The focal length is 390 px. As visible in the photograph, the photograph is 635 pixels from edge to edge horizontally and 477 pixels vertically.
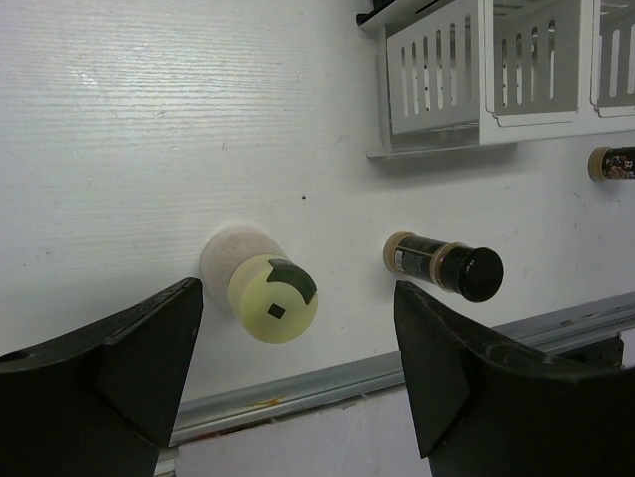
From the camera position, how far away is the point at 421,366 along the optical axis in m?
0.11

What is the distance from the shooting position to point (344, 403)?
0.38 meters

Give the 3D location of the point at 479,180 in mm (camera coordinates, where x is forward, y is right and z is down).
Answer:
(406, 167, -60)

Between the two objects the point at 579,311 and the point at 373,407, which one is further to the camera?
the point at 579,311

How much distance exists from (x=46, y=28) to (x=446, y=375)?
0.998 ft

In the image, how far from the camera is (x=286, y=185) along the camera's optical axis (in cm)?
32.5

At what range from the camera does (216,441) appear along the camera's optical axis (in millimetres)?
328

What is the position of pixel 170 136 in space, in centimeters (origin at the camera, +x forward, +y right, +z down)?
(28.4, -10.7, -7.4)

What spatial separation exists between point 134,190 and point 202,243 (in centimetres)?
6.2

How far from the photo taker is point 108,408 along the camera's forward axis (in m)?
0.08

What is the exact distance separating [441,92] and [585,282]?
382mm

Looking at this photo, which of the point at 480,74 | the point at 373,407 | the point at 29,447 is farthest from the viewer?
the point at 373,407

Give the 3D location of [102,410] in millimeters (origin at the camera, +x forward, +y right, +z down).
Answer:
(79, -44, 35)

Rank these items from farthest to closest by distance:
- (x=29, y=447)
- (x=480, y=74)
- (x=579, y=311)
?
(x=579, y=311) > (x=480, y=74) > (x=29, y=447)

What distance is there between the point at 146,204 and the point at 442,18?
23.9 centimetres

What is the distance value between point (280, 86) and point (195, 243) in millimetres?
141

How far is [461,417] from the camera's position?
0.08 metres

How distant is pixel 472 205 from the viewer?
408 millimetres

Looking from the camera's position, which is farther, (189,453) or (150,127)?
(189,453)

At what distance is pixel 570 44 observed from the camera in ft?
0.85

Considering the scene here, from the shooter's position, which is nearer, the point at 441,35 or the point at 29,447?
the point at 29,447

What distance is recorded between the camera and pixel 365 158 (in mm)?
350

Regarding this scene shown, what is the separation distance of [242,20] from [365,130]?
0.431 ft
